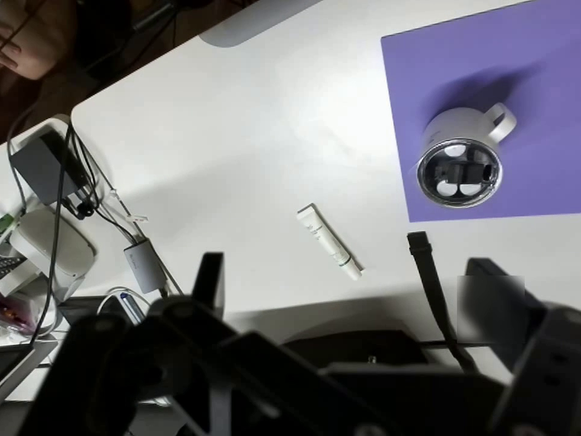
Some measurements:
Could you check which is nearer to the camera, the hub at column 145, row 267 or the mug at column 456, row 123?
the mug
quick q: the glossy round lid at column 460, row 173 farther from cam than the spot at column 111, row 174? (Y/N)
N
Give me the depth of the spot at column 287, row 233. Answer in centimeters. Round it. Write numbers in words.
seventy-four centimetres
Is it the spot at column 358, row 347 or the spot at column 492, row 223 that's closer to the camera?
the spot at column 492, row 223
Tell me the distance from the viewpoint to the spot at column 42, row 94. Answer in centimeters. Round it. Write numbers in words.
one hundred twenty-seven centimetres
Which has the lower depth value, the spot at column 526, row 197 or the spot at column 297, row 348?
the spot at column 526, row 197
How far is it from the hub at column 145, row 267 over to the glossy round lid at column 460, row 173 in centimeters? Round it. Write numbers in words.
sixty-one centimetres
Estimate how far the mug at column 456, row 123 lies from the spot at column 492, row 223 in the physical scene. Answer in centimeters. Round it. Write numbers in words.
eighteen centimetres
